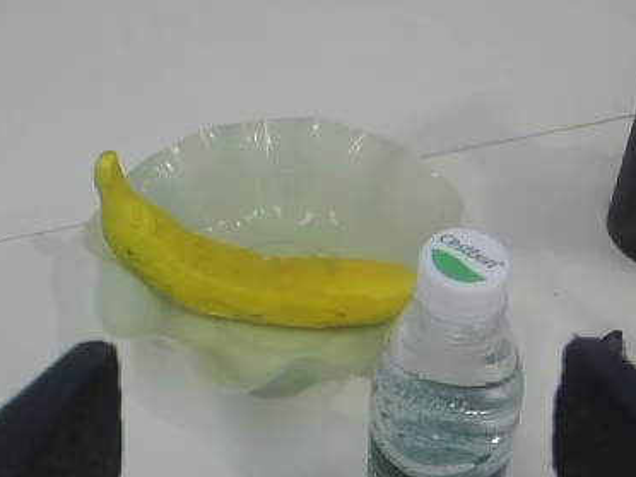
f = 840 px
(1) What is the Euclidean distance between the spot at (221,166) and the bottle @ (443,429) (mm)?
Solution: 283 mm.
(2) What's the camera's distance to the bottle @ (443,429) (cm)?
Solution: 32.3 cm.
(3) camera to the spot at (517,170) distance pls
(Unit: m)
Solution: 0.613 m.
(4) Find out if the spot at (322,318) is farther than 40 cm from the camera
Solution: Yes.
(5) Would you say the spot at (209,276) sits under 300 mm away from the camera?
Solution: No.
